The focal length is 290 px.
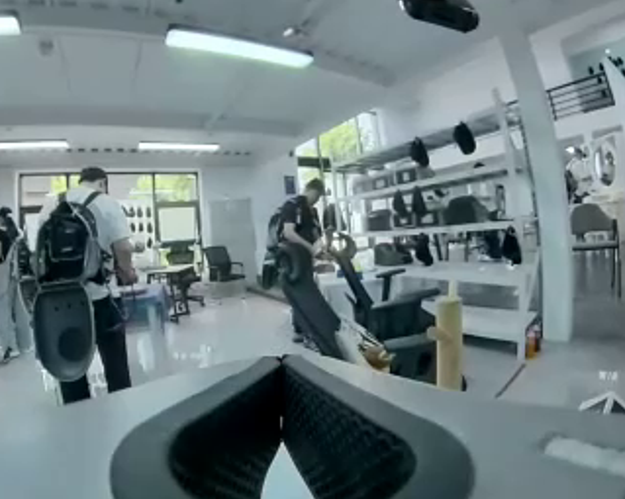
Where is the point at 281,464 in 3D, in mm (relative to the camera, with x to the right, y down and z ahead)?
(-48, 382, 473)

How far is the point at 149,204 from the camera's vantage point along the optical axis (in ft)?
16.172

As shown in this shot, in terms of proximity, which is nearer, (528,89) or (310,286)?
(310,286)

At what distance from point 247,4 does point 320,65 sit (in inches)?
40.30

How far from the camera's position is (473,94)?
550.3 centimetres

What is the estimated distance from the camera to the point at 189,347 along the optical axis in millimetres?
3047

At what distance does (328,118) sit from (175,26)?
3.136 meters

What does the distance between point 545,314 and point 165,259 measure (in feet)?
17.710

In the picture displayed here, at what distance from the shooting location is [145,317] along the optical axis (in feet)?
5.719

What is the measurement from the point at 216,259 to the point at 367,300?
3854mm

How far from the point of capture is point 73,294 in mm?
1152

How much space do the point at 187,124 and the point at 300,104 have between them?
64.87 inches

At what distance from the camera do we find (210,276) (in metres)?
5.025

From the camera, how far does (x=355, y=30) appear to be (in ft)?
7.502

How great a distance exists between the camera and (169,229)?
512.9cm

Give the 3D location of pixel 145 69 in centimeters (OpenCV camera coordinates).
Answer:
(-168.0, -180.1, 237.5)

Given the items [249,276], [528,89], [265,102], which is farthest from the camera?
[249,276]

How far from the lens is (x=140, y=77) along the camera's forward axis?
2.484 metres

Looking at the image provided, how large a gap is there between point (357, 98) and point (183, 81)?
7.634 feet

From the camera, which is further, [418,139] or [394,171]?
[394,171]

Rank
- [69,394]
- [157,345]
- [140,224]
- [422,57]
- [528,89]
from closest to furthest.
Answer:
1. [69,394]
2. [157,345]
3. [528,89]
4. [422,57]
5. [140,224]

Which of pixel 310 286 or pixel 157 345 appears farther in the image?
pixel 157 345

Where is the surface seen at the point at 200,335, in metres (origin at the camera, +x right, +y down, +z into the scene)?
(-1.334, 1.075, 3.436)
